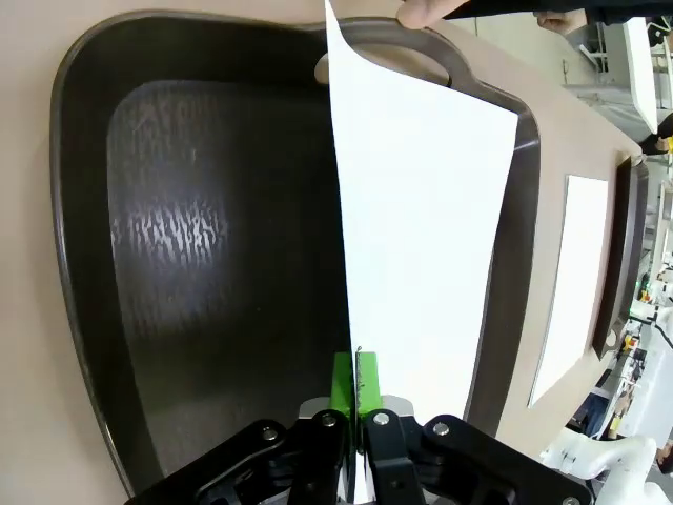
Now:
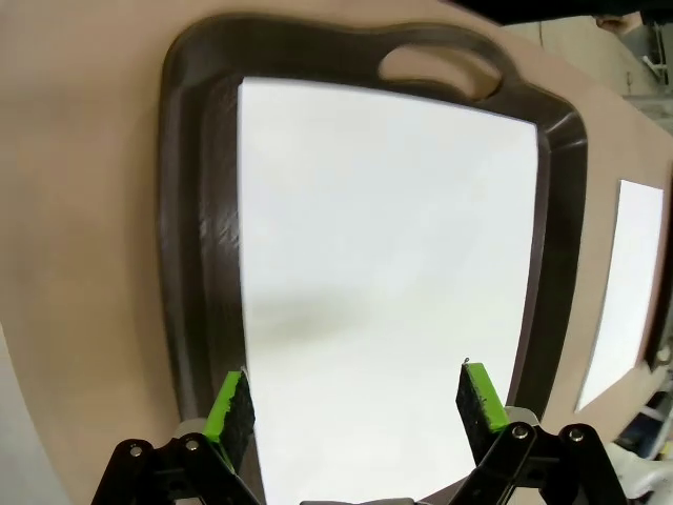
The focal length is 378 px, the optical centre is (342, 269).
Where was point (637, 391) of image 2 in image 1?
[587, 376]
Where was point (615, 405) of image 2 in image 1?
[568, 393]
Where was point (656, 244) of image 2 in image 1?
[602, 234]
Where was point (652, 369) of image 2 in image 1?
[601, 355]
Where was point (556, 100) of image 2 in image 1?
[509, 99]
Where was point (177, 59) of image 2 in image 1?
[78, 73]
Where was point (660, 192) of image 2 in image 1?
[606, 183]
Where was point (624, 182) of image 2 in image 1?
[571, 177]
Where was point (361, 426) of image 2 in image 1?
hidden
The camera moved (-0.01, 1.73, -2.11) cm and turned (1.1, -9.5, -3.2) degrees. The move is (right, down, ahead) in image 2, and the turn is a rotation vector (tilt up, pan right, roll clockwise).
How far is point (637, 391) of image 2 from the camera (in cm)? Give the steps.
In image 1: (587, 376)
Lens distortion: too large to triangulate
Depth by eye ≈ 59.7 cm
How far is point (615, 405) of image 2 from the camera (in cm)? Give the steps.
In image 1: (568, 393)
Lens distortion: too large to triangulate
Depth by eye ≈ 52.3 cm
